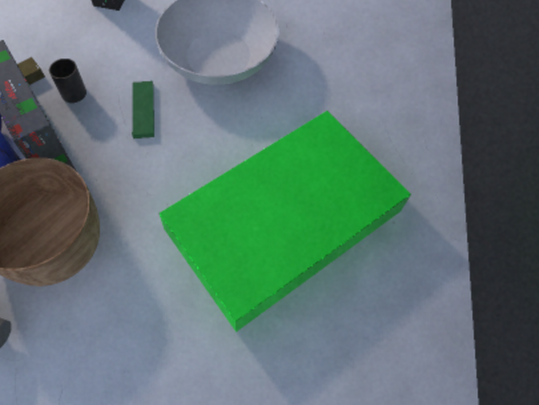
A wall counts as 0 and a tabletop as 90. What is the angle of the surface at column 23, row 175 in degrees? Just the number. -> 2
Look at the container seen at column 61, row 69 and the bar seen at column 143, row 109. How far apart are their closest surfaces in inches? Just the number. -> 2.5
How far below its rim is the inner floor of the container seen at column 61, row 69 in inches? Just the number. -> 1.8
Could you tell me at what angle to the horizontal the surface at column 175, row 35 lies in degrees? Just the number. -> 44
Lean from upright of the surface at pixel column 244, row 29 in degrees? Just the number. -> 55
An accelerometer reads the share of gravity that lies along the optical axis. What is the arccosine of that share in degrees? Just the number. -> 27
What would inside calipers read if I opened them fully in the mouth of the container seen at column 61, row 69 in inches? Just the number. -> 1.2
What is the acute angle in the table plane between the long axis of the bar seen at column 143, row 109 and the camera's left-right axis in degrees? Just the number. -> 83
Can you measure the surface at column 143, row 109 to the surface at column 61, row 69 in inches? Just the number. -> 4.7
